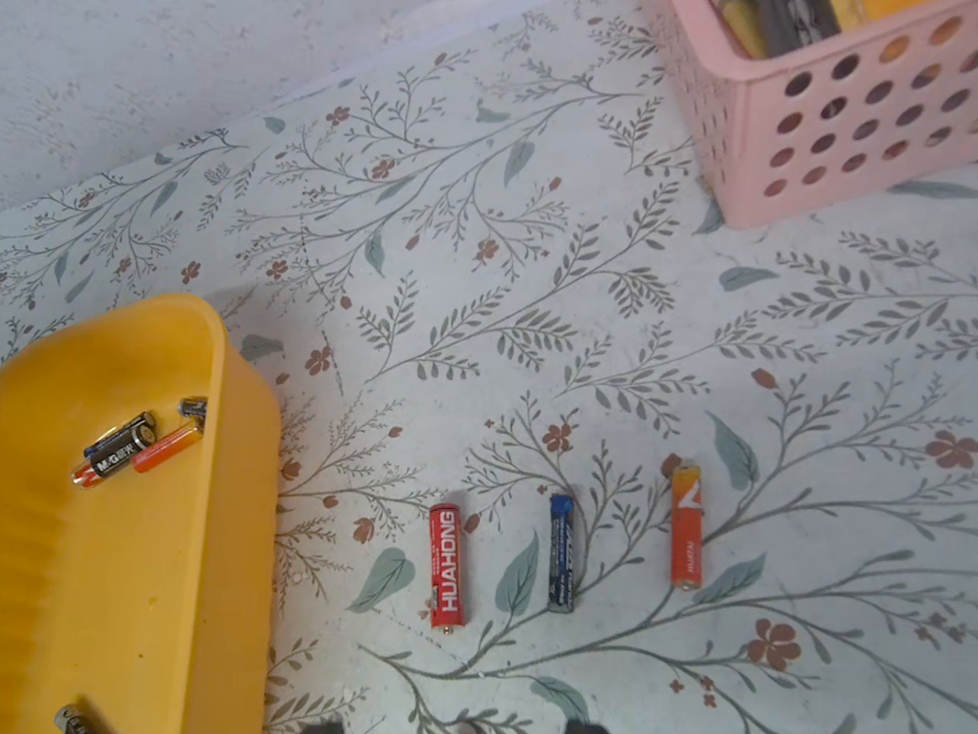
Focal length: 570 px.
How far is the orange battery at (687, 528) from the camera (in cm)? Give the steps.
Real size ≈ 4.5 cm
Opposite edges: (687, 462), (687, 589)
Size in the image = 589 - 462 = 127 px
Depth = focal length · real size / size in the image = 570 · 4.5 / 127 = 20.2 cm
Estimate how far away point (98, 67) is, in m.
0.450
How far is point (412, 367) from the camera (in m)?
0.293
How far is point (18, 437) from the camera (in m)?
0.306
